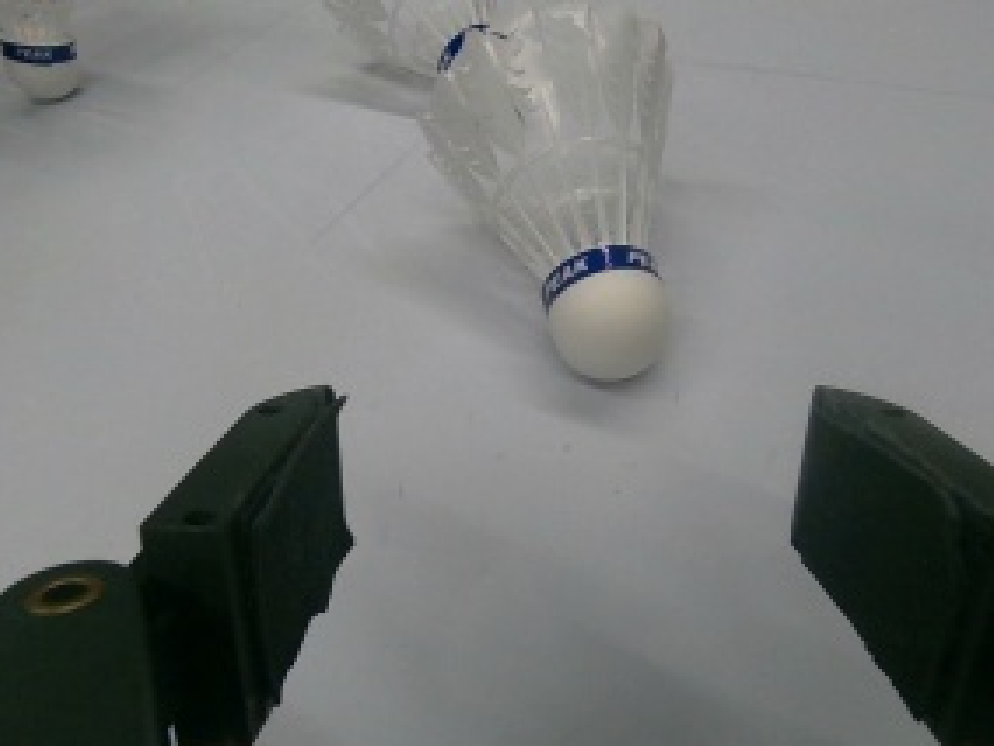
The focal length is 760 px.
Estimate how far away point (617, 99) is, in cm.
16.4
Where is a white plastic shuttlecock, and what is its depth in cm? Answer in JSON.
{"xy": [544, 124], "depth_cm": 16.2}
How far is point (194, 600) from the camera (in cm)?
6.8
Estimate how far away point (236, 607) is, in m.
0.068
